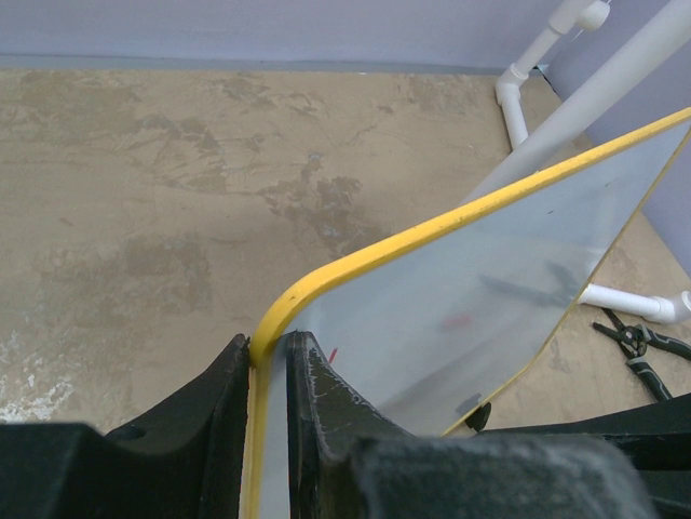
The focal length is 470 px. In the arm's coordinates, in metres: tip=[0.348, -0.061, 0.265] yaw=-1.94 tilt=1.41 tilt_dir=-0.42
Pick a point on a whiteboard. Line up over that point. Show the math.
Whiteboard: at (432, 313)
Spot straight below the gripper: (275, 339)
Gap right in the image ≈ 0.080 m
Gap up in the image ≈ 0.034 m
Image right, in the arm's axes = (cos(yaw), sin(yaw)) = (cos(-1.94), sin(-1.94)) = (-0.361, -0.933)
Image up, in the arm's axes = (-sin(yaw), cos(yaw)) = (0.933, -0.361)
Move = gap right · image right + gap up · image up = 0.080 · (-0.361, -0.933) + 0.034 · (0.933, -0.361) = (0.003, -0.087) m
Goal = tip + move = (0.348, -0.061) + (0.003, -0.087) = (0.351, -0.148) m
Length of the move = √(0.003² + (-0.087)²) = 0.087 m
Lined up before the move (within 0.02 m)? 0.087 ≥ 0.02, so no
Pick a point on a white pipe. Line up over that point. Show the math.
White pipe: at (587, 102)
Spot straight below the gripper: (275, 339)
Gap right in the image ≈ 0.224 m
Gap up in the image ≈ 0.210 m
Image right, in the arm's axes = (cos(yaw), sin(yaw)) = (cos(-1.94), sin(-1.94)) = (-0.361, -0.933)
Image up, in the arm's axes = (-sin(yaw), cos(yaw)) = (0.933, -0.361)
Move = gap right · image right + gap up · image up = 0.224 · (-0.361, -0.933) + 0.210 · (0.933, -0.361) = (0.115, -0.285) m
Goal = tip + move = (0.348, -0.061) + (0.115, -0.285) = (0.463, -0.346) m
Length of the move = √(0.115² + (-0.285)²) = 0.307 m
Lined up before the move (within 0.02 m)? 0.307 ≥ 0.02, so no
